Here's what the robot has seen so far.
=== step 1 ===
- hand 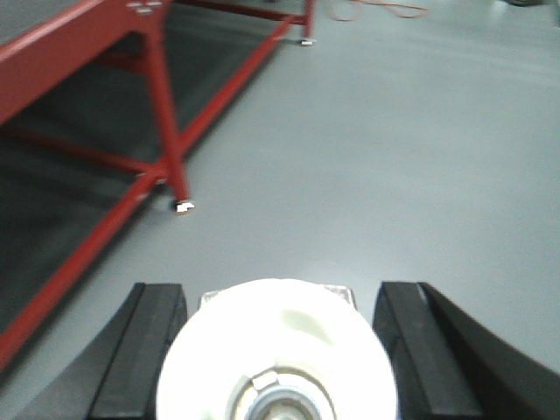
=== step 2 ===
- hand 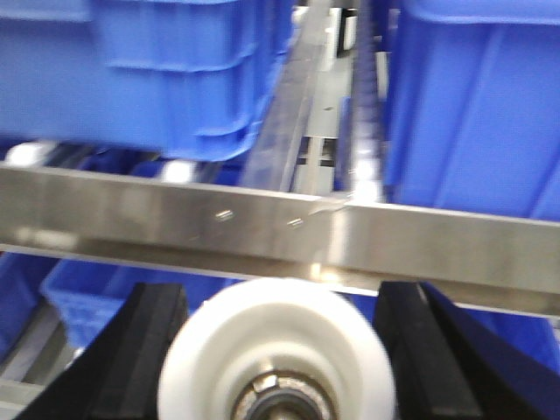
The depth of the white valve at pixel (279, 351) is 0.10 m.
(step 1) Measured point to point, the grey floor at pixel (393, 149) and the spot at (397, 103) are 0.36 m apart.
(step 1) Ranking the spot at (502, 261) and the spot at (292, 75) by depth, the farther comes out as the spot at (292, 75).
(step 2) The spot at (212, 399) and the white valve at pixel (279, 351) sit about 0.02 m from each other.
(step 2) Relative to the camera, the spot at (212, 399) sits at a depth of 0.09 m.
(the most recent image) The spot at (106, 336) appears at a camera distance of 0.09 m.
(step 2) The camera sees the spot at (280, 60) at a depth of 0.55 m.
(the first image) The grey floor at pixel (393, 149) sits 1.78 m from the camera.
